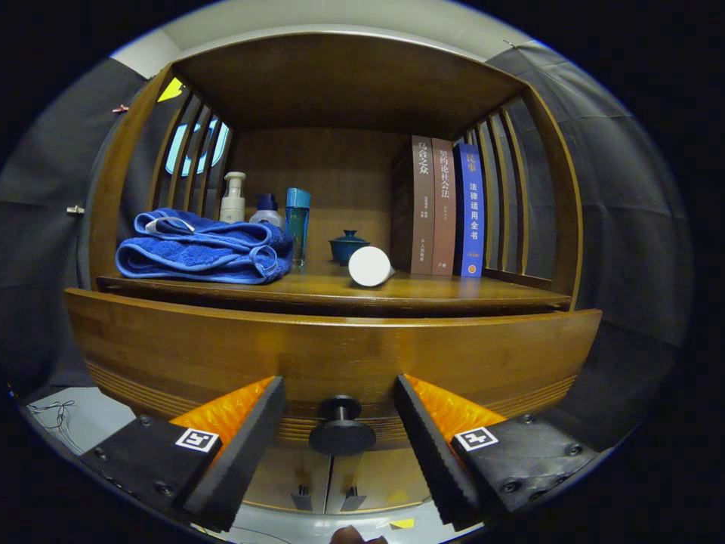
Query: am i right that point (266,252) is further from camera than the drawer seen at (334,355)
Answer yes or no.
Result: yes
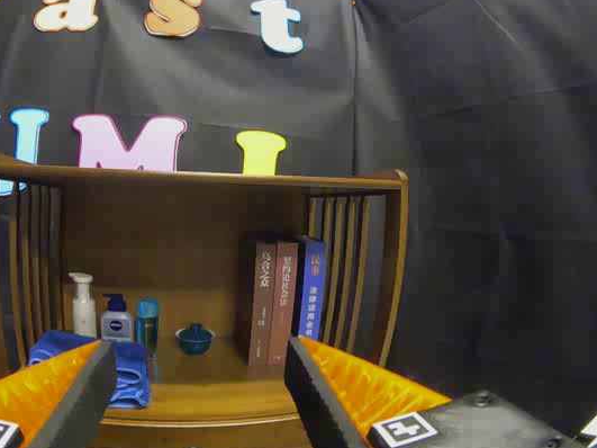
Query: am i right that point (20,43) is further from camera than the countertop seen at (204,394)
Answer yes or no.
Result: yes
